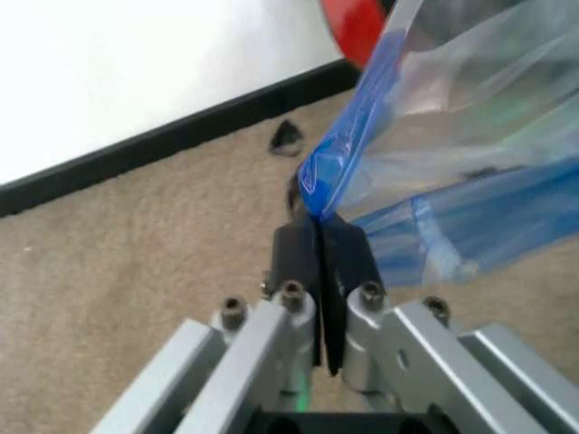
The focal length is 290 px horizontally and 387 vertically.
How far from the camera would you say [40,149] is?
45.9 centimetres

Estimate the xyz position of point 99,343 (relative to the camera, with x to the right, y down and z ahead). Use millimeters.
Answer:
(-266, 132, 412)

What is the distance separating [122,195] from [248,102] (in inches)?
9.96

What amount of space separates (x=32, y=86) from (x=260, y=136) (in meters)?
0.33

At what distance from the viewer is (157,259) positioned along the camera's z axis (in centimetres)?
45.3

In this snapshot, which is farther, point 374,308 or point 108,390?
point 108,390

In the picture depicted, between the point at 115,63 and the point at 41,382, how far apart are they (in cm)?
34.5

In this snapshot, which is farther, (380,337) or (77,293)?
(77,293)

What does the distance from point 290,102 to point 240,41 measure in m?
0.12

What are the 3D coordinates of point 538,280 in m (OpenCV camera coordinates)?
(0.318, 0.059, 0.372)

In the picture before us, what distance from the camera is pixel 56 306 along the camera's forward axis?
0.44 m

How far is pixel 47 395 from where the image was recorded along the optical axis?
0.39 metres

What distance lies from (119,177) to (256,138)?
25.4cm

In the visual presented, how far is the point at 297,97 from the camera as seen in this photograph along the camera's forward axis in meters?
0.52

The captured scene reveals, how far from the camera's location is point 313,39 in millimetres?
461

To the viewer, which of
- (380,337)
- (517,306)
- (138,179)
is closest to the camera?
(380,337)

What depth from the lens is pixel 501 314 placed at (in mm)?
362

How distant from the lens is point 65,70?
39.5cm

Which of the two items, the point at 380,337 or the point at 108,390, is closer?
the point at 380,337

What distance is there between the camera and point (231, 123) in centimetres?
51.8

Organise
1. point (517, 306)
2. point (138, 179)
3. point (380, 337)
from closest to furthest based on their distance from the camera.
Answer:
point (380, 337), point (517, 306), point (138, 179)

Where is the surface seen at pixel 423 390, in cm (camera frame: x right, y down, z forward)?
(3.3, 3.2, 7.2)

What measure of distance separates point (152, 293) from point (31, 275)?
0.727ft
